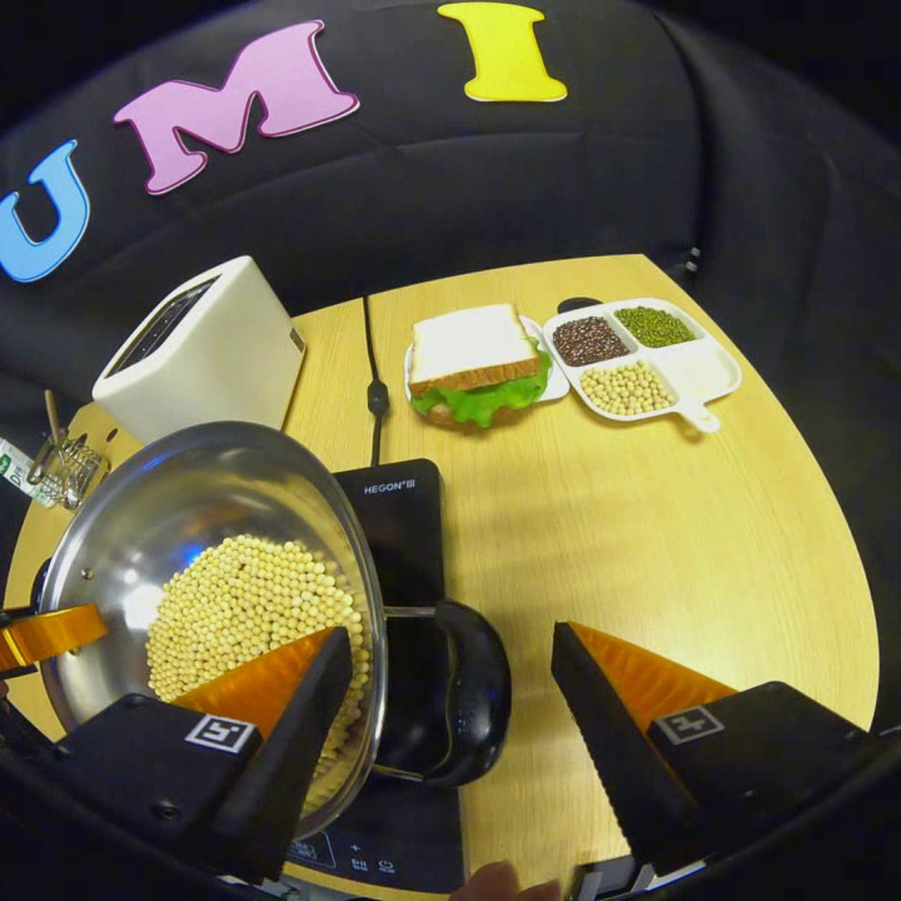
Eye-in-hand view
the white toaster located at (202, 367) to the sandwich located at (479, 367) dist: 21.7 centimetres
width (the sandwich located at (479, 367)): 11.0 centimetres
